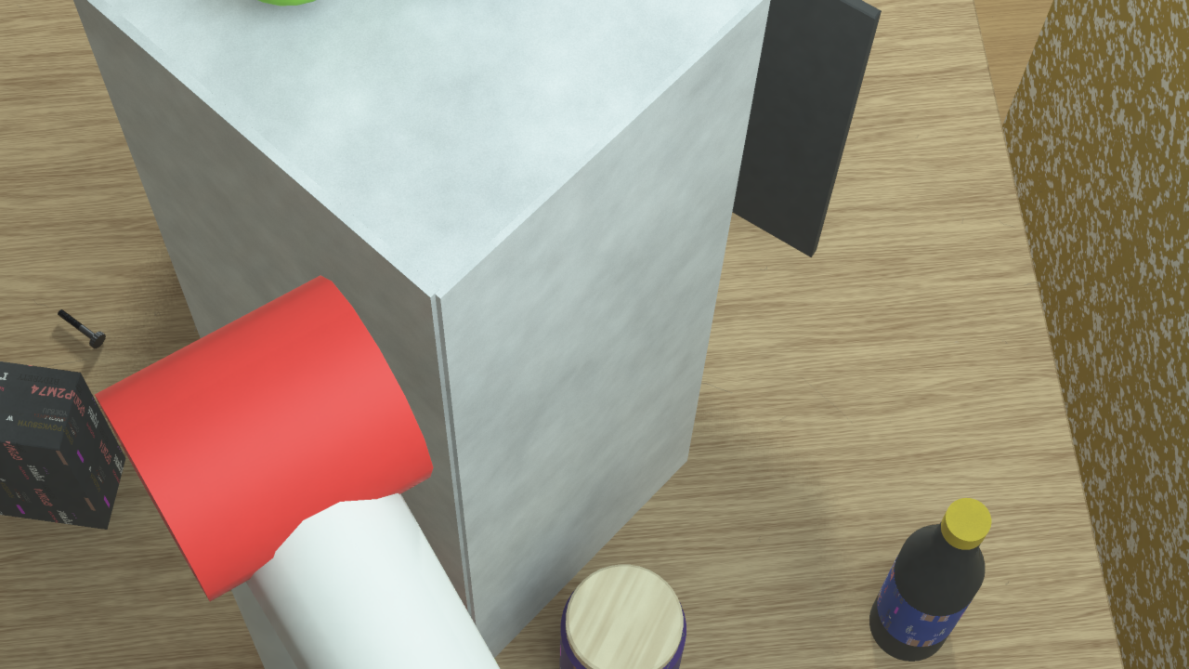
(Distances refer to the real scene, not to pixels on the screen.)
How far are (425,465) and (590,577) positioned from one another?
0.65 m

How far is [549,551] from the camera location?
1371 millimetres

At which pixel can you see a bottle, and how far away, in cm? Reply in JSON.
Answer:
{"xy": [932, 583], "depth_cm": 132.7}

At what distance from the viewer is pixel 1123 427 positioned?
1838 millimetres

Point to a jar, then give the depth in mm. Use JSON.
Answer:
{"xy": [622, 622], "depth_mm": 1327}

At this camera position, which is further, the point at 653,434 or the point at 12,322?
the point at 12,322

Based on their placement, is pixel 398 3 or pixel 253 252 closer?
pixel 398 3

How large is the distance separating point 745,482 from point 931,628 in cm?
20.5

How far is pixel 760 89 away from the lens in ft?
4.49

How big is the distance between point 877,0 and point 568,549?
0.61 metres

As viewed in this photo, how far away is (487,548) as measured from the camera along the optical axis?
4.053ft

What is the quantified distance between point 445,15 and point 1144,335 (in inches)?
39.44

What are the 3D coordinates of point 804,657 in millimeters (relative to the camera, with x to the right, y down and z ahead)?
(158, 243, 1464)

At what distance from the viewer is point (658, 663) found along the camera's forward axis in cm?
131.5

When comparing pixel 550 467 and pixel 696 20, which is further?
pixel 550 467

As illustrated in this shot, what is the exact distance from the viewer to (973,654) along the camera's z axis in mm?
1468

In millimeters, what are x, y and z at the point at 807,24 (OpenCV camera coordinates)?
(139, -202, 1272)

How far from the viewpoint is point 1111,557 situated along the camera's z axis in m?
1.91

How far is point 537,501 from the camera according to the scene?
125.5 centimetres
